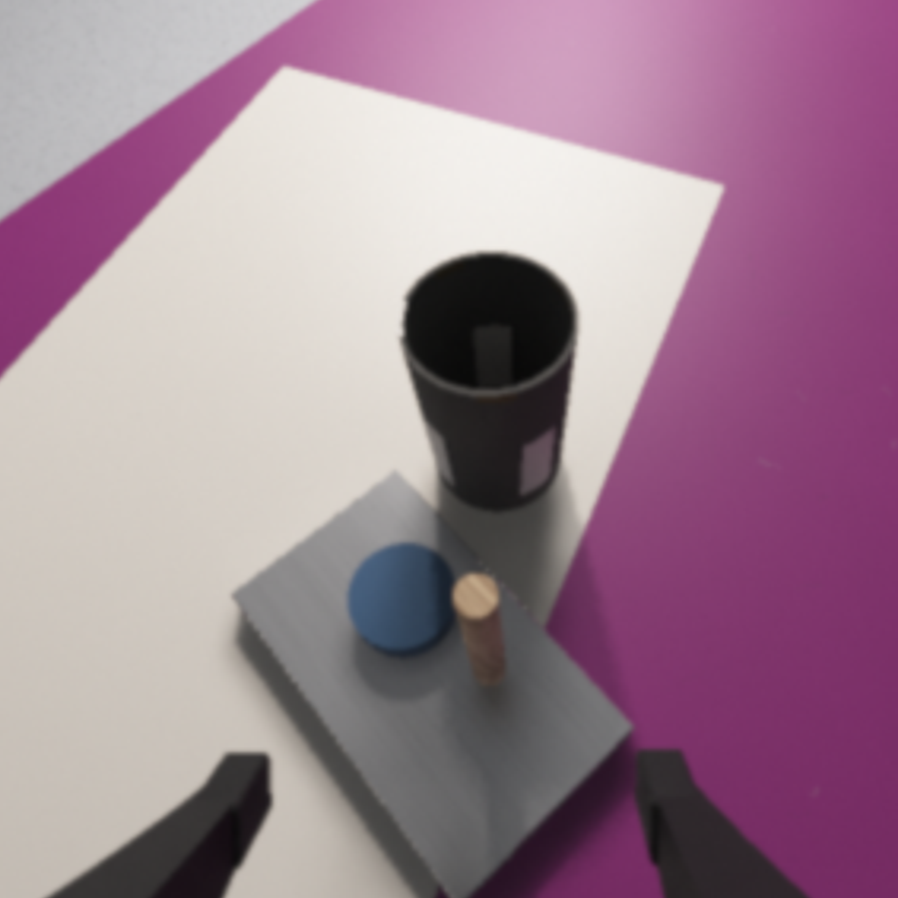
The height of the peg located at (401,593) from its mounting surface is 1.0 cm.
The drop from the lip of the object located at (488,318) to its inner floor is 7.5 cm.
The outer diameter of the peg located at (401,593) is 3.2 cm.
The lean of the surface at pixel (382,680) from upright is 90 degrees.
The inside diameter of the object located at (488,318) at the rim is 4.7 cm.
